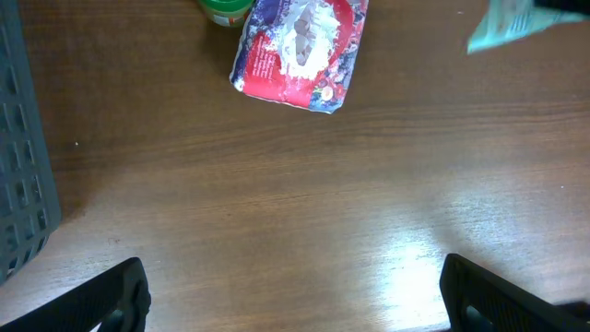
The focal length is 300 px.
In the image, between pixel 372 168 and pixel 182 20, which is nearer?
pixel 182 20

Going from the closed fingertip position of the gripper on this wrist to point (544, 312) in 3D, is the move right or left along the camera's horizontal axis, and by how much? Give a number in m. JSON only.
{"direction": "right", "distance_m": 0.055}

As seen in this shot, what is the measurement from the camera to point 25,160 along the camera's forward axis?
0.304m

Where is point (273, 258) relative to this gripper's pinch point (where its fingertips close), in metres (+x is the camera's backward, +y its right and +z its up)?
(-0.312, -0.031, -0.091)

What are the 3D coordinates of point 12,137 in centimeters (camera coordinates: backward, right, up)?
(-28.5, -27.4, 2.8)

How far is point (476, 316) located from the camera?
0.078 meters

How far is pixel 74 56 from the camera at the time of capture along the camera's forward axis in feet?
1.108

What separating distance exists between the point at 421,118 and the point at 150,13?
0.360 meters

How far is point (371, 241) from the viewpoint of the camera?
423 mm

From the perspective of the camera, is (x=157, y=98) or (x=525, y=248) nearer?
(x=157, y=98)

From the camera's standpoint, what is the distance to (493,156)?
0.428 m

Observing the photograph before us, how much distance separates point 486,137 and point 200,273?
43.7 cm

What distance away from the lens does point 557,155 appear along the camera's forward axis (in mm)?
442

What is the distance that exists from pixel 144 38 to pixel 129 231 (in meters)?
0.236

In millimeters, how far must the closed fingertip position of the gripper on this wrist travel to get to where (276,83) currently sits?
248

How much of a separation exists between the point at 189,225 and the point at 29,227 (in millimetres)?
157

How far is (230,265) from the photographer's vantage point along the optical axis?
1.314 ft

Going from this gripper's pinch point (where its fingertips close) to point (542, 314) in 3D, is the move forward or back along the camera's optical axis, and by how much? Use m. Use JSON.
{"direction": "back", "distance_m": 0.031}

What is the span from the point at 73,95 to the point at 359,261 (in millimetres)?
418

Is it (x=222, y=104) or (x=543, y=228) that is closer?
(x=222, y=104)

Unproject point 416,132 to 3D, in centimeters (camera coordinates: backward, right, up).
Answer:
(-40.6, 16.2, 4.7)

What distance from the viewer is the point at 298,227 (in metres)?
0.405

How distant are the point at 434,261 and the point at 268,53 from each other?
1.224ft

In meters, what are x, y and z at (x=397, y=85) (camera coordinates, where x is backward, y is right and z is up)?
(-0.392, 0.133, 0.107)

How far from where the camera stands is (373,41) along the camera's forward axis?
37.9 cm
